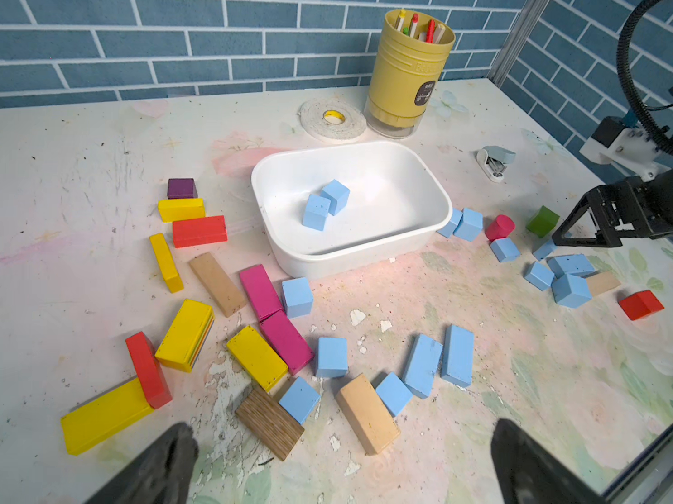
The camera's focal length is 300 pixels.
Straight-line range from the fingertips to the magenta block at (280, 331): 231 millimetres.
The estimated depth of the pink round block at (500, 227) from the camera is 444 millimetres.
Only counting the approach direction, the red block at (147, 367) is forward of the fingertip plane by 131 millimetres.
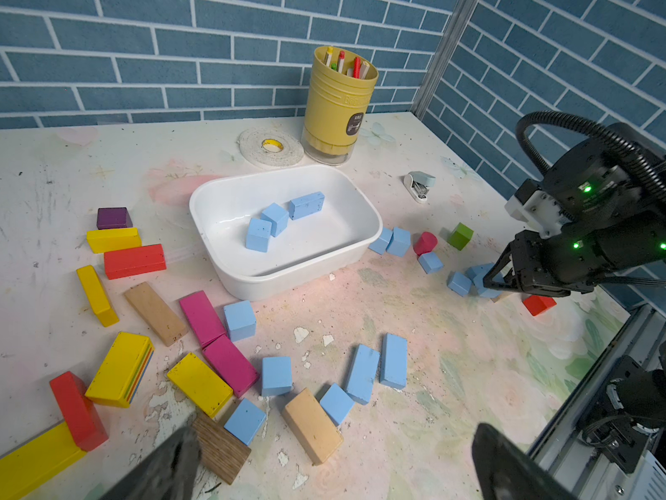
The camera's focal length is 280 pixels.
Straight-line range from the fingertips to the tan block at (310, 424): 197 millimetres.
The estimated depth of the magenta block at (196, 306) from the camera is 320 millimetres.
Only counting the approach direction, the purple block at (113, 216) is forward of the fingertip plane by 269 millimetres.
